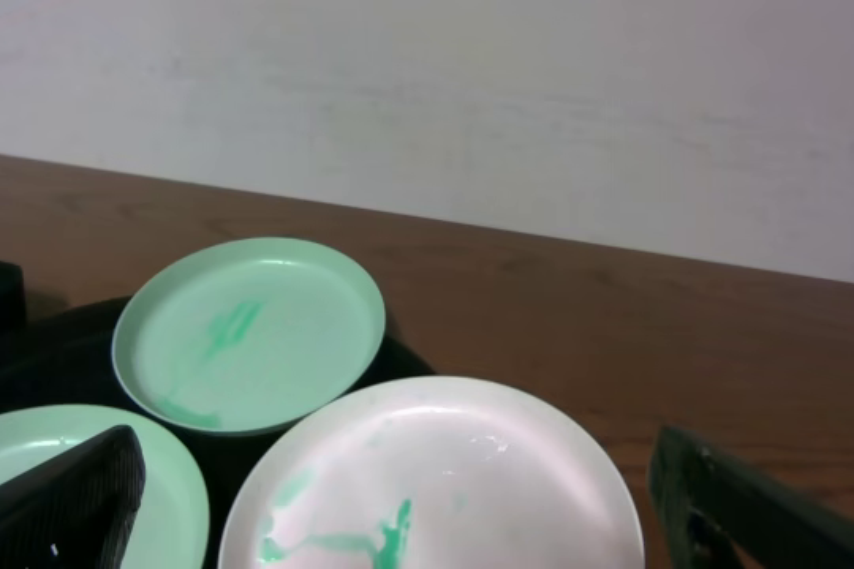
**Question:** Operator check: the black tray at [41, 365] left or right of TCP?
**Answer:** left

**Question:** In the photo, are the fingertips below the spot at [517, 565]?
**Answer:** no

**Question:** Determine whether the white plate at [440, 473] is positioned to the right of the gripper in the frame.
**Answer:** yes

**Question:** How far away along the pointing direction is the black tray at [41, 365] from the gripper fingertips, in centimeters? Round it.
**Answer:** 22 centimeters

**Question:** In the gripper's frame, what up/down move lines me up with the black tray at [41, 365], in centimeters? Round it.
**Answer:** 12 centimeters down

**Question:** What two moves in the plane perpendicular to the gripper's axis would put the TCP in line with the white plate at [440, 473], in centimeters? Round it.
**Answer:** 3 centimeters to the right / 14 centimeters down

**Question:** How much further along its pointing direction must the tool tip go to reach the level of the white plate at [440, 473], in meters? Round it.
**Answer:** 0.14 meters

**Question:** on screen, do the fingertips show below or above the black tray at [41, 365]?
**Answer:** below

